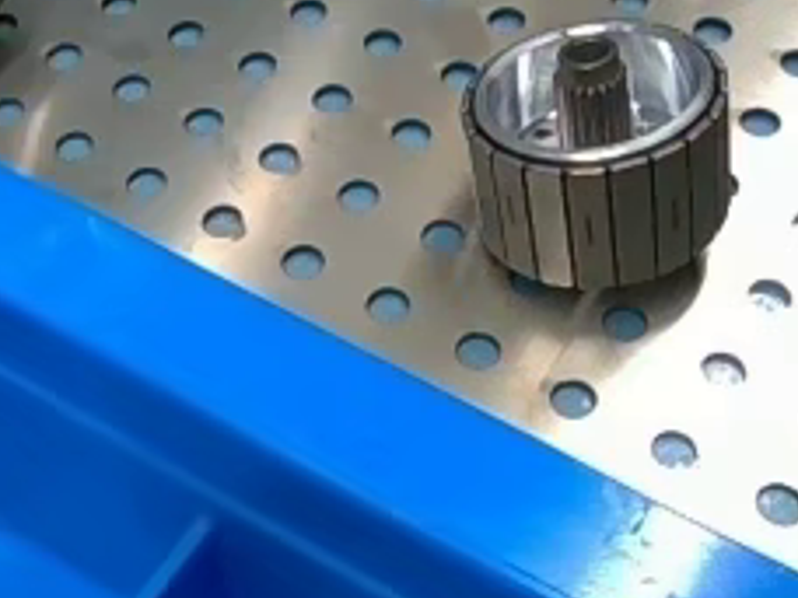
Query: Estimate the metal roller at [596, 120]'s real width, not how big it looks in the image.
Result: 3.6 centimeters.
